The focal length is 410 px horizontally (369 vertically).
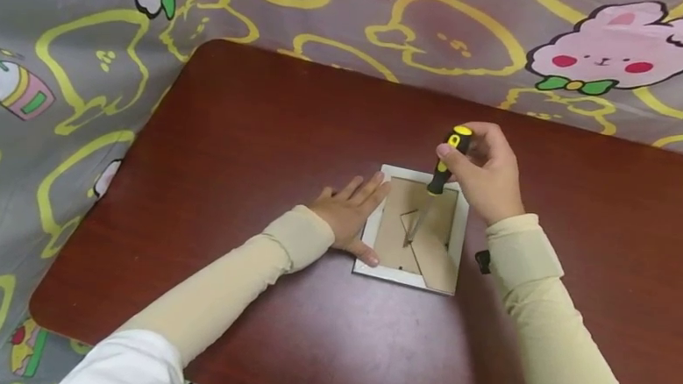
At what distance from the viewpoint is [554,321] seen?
15.80 inches

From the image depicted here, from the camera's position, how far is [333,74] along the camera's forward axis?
2.506 ft

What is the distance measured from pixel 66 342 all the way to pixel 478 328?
626 millimetres

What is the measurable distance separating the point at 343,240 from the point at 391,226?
0.330 ft

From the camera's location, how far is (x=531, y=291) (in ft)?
1.356

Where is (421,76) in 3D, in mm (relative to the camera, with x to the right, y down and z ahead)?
(136, -217, 699)

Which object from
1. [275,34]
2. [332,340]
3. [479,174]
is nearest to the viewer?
[479,174]

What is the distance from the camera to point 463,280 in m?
0.588

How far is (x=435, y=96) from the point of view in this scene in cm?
74.8

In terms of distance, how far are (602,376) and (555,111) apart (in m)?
0.460

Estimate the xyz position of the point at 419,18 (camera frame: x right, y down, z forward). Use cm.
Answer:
(11.0, -27.2, 57.9)

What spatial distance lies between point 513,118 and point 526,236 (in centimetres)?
36.6

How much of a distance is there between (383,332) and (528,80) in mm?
459

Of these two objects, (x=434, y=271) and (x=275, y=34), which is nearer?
(x=434, y=271)

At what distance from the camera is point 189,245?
619 mm

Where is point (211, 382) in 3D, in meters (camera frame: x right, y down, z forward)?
(-0.174, 0.282, 0.557)

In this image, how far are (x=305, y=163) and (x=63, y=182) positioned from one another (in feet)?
1.116

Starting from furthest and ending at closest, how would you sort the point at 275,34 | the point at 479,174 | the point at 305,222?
the point at 275,34
the point at 305,222
the point at 479,174

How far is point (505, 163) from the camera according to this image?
1.461ft

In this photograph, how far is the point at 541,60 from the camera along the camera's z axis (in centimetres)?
56.5

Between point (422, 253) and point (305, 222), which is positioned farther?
point (422, 253)

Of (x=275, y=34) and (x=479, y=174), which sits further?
(x=275, y=34)

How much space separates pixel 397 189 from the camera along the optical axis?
0.638 meters
